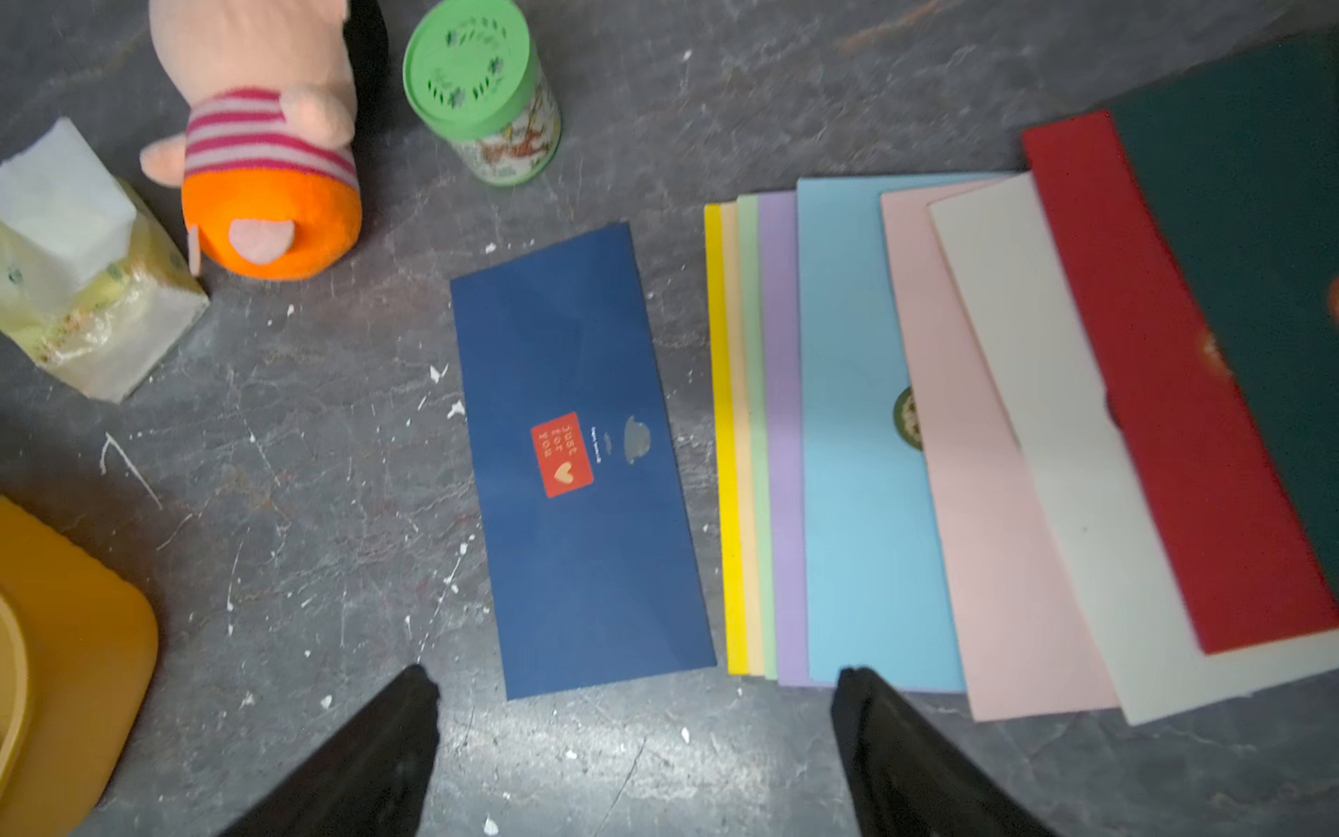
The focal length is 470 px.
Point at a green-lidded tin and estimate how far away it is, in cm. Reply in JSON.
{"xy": [476, 88], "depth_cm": 22.8}
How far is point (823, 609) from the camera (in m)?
0.22
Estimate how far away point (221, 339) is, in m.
0.30
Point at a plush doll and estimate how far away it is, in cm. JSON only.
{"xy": [272, 79], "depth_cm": 22.8}
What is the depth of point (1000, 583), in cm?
21.2
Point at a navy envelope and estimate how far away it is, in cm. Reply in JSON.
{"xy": [593, 565], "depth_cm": 24.3}
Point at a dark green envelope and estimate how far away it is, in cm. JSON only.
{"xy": [1197, 158], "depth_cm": 21.5}
